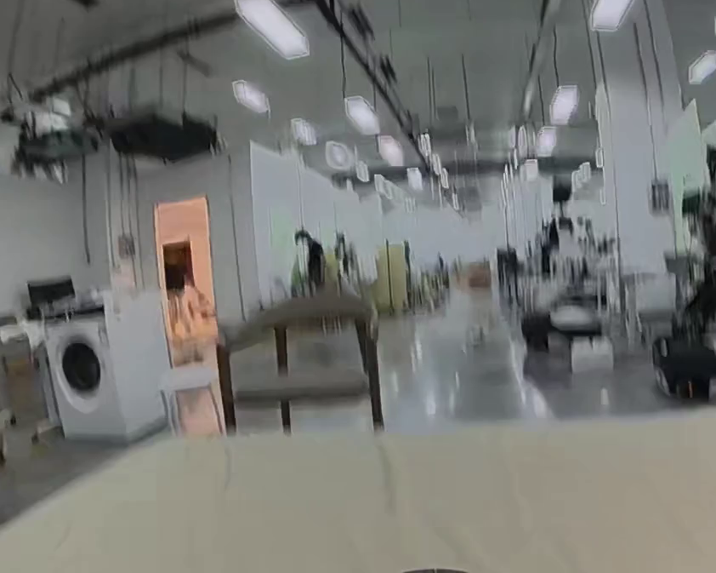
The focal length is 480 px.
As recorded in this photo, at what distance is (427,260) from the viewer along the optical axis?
8147 mm

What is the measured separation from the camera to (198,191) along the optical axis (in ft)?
25.184

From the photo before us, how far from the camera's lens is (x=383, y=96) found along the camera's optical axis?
729.3cm

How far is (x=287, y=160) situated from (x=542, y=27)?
461.9cm

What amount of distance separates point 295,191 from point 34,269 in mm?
4493

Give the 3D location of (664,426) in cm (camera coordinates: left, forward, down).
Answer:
(-64.2, 84.3, 27.9)

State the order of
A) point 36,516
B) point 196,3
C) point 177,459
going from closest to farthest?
point 36,516
point 177,459
point 196,3

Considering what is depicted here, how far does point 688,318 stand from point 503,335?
2.864 meters

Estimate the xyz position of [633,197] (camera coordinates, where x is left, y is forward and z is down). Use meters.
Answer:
(-3.442, 5.433, -1.255)

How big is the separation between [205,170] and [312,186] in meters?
1.859

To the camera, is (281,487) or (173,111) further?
(173,111)

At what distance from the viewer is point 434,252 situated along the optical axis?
8.142m

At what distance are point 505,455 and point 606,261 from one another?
12.016 ft

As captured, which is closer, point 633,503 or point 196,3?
point 633,503

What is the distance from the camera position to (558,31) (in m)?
6.253

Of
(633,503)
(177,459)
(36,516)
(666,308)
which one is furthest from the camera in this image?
(666,308)

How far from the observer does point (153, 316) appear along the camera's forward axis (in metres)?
2.940

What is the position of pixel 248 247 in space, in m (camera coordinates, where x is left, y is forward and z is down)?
(1.694, 7.419, -0.628)

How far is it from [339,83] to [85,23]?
4.205 meters

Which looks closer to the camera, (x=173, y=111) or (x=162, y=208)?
(x=173, y=111)

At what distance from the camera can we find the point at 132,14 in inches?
235.02

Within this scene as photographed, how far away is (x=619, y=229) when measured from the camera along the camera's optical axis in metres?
5.534

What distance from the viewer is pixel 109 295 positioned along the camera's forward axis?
8.445 ft
